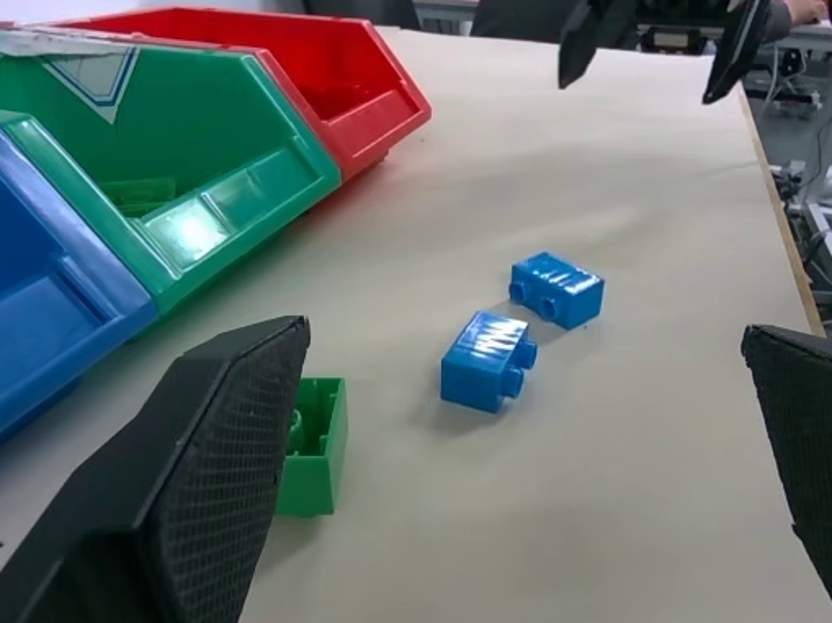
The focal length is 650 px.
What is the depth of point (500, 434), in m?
0.189
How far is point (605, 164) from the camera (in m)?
0.398
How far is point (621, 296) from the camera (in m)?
0.264
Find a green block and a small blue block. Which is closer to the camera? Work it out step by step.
Green block: pixel (313, 466), depth ≈ 15.2 cm
Small blue block: pixel (559, 291), depth ≈ 24.3 cm
Compare the depths: 15.2 < 24.3
Closer: green block
